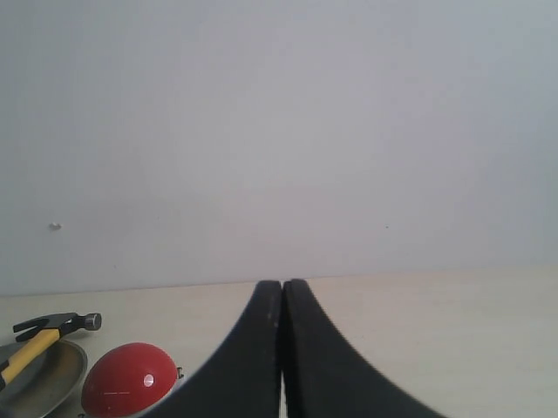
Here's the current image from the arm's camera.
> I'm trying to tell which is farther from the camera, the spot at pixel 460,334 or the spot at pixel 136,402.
The spot at pixel 460,334.
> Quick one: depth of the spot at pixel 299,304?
~3.9in.
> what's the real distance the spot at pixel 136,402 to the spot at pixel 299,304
~14.8in.
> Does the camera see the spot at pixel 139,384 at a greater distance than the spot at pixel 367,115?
No.
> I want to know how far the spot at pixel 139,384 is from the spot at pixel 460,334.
~14.8in.
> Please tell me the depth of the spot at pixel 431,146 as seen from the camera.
~25.4in.
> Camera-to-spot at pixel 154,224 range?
~28.1in.
